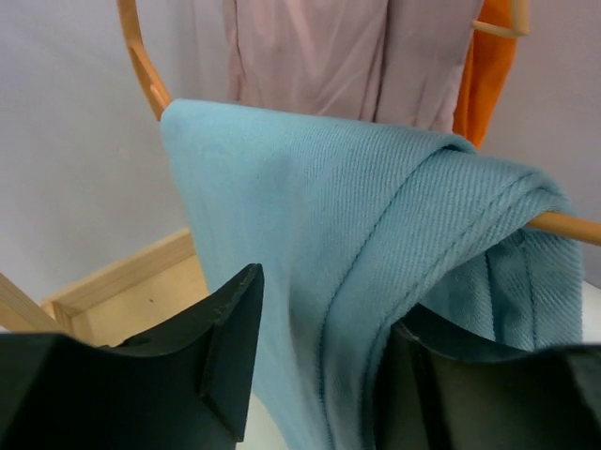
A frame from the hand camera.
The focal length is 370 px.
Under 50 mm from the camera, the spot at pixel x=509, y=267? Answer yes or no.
no
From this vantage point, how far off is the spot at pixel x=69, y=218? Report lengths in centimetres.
approximately 52.6 cm
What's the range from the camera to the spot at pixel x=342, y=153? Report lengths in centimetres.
approximately 13.5 cm
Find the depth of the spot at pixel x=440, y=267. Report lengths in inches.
approximately 3.9 in
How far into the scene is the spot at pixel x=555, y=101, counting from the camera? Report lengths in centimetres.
approximately 47.4 cm
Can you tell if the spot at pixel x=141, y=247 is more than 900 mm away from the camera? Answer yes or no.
no
